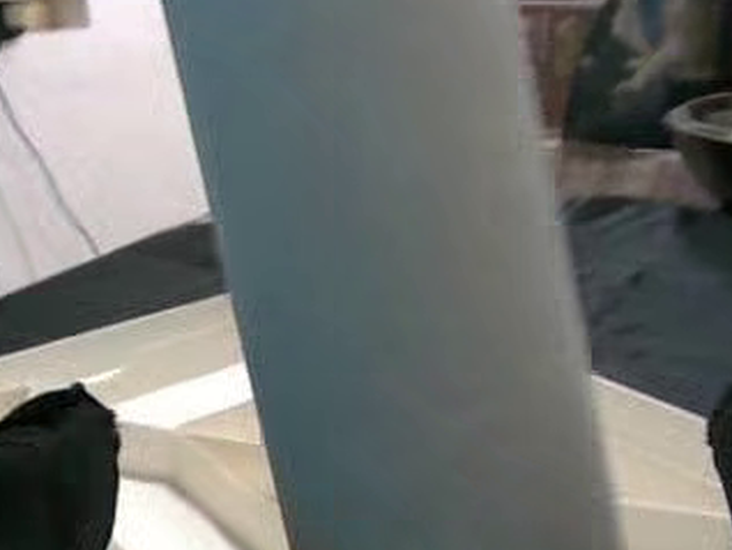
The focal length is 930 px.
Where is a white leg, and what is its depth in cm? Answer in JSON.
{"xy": [346, 31], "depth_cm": 8.2}
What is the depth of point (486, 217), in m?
0.087
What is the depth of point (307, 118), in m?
0.084
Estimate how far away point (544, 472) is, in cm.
8.4
